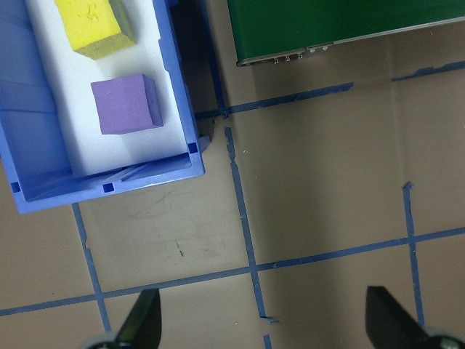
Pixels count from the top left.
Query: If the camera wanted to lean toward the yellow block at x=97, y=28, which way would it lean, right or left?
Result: left
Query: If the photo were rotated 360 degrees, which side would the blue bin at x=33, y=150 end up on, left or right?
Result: left
